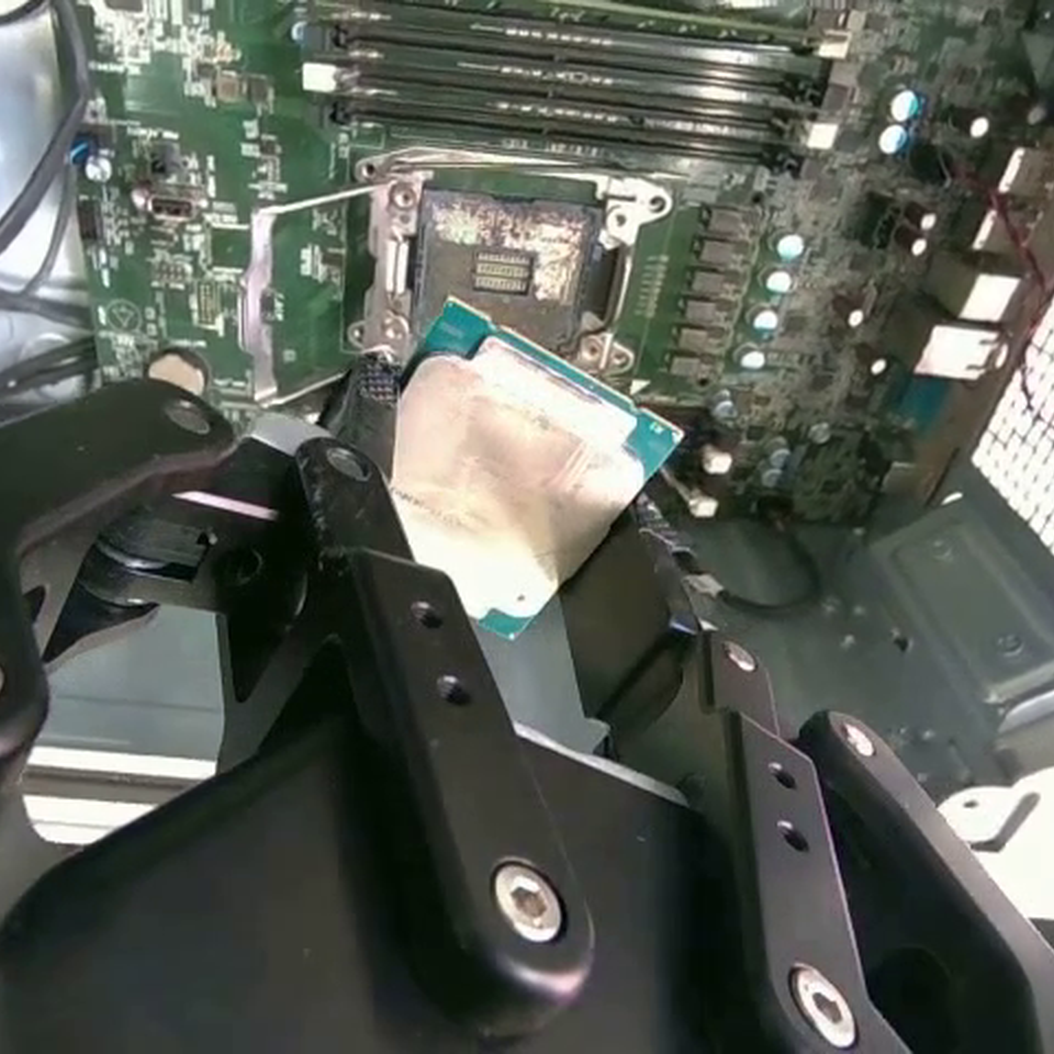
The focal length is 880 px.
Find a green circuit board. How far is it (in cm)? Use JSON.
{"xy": [240, 110], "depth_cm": 27.0}
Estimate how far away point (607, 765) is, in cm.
9.1
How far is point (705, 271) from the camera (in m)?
0.292
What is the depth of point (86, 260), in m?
0.298
